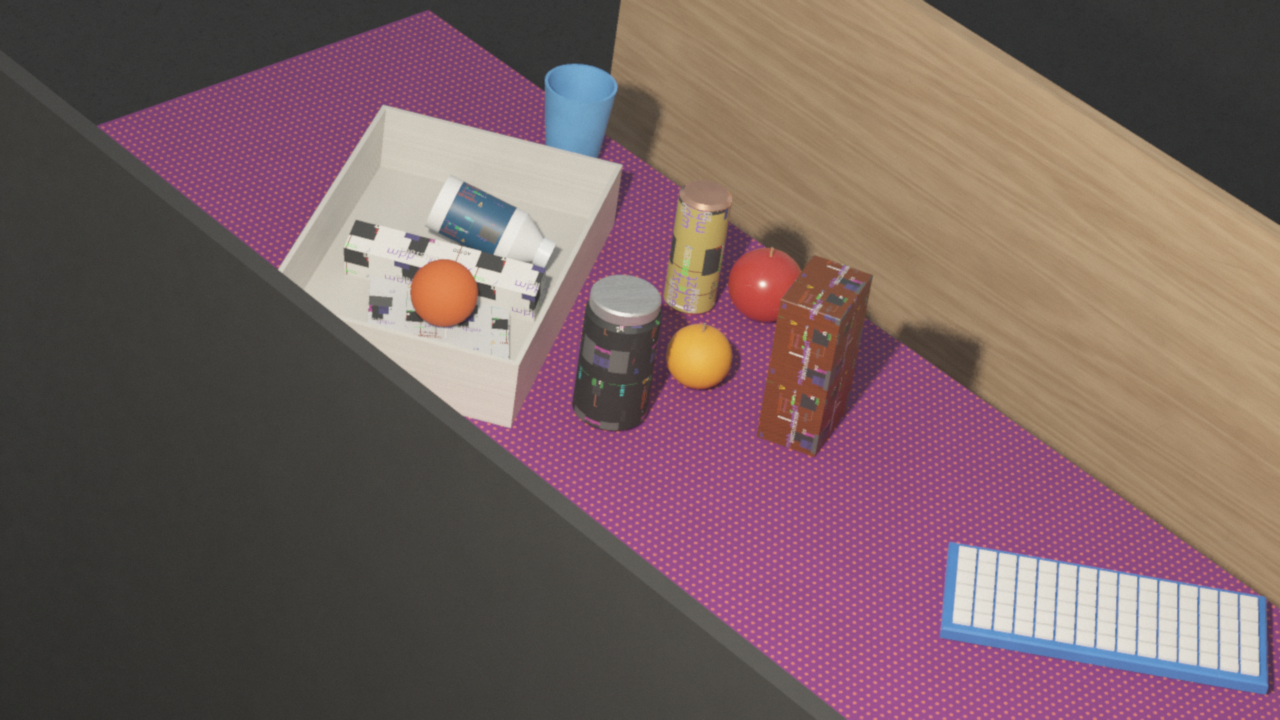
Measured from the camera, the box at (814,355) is 3.56 metres away.
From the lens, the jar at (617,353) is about 3.56 metres away.
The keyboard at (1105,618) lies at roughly 3.45 metres from the camera.
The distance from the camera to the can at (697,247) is 3.74 metres.
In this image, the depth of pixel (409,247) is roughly 3.74 metres.
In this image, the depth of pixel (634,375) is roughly 3.58 metres.
